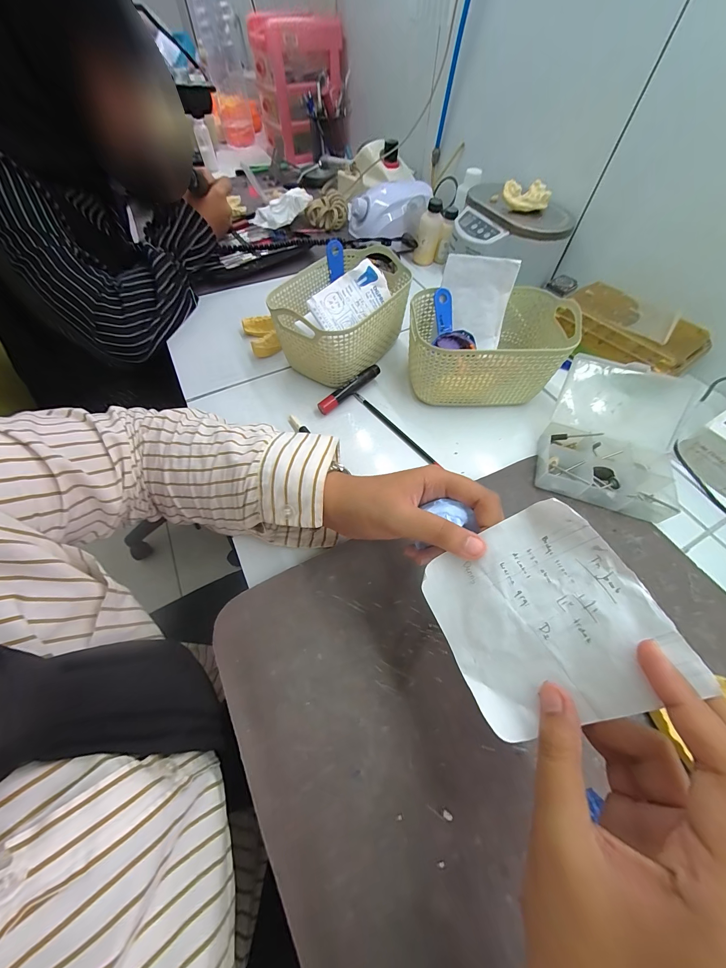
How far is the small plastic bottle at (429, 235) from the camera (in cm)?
51.4
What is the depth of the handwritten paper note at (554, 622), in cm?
17.0
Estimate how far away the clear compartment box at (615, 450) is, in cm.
31.4
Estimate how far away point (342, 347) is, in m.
0.34
